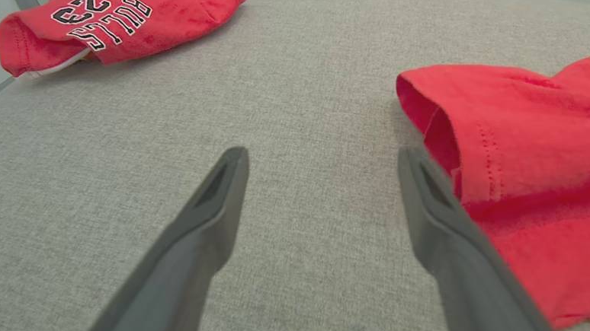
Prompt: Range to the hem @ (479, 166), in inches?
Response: Depth: 6.0 inches.

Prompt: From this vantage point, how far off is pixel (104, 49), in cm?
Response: Its depth is about 25.8 centimeters.

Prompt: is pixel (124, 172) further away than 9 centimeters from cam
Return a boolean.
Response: true

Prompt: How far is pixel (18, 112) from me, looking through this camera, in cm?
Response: I'd say 26.7 centimeters.

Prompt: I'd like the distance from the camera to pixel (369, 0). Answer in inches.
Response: It's 14.4 inches away.

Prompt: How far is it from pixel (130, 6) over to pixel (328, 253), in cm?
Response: approx 23.6 centimeters

